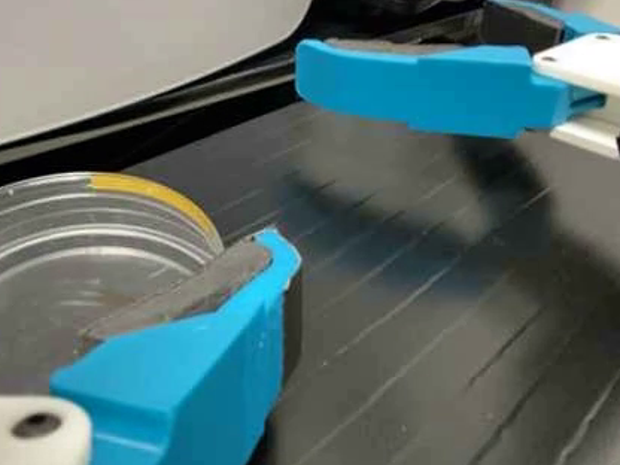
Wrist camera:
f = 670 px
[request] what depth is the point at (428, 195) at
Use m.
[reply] 0.317
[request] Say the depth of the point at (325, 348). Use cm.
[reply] 23.2
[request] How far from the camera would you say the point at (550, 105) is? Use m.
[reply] 0.281
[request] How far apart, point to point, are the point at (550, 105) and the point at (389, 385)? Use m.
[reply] 0.137
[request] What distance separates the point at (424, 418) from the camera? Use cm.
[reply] 21.6
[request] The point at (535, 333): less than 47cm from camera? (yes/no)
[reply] yes
